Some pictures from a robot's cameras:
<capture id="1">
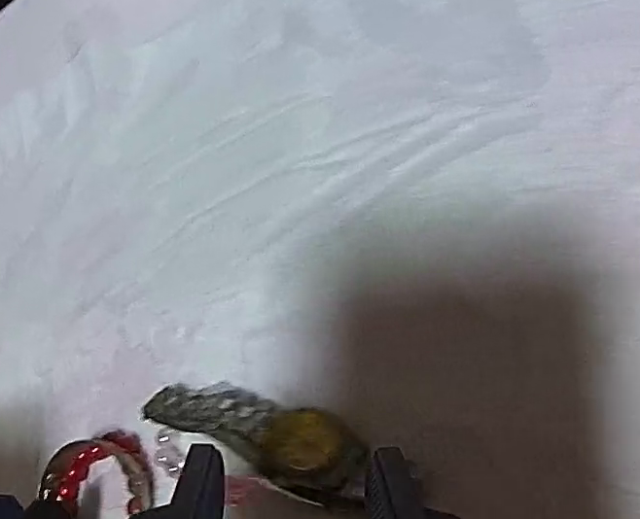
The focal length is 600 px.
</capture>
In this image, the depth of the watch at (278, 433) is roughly 174 millimeters.
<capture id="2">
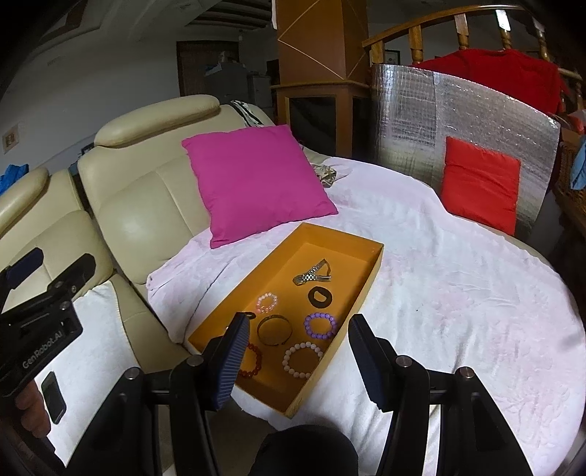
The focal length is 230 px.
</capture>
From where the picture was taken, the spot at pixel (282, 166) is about 634 millimeters away.
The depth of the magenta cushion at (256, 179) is 596 millimeters.
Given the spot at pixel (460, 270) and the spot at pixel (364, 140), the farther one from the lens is the spot at pixel (364, 140).
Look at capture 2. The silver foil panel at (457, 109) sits 668 millimeters from the camera.
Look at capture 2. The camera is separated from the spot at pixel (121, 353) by 327 millimeters.
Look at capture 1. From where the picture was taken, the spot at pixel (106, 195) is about 332 millimeters away.
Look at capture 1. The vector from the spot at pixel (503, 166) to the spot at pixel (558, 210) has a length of 27 millimeters.
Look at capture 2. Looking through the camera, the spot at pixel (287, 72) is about 855 millimeters away.
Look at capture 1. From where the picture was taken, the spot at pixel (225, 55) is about 347 millimeters away.
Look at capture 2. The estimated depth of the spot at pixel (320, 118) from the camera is 949 millimeters.
